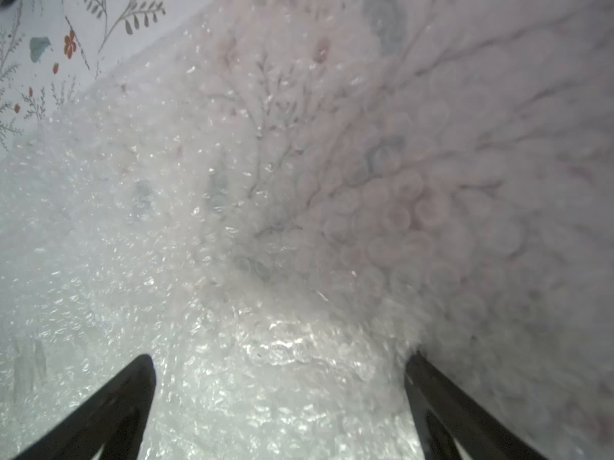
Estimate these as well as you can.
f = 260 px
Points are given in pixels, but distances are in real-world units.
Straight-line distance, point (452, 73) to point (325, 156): 4.9 cm.
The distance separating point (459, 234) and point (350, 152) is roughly 4.7 cm.
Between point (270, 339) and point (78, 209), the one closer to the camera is point (270, 339).
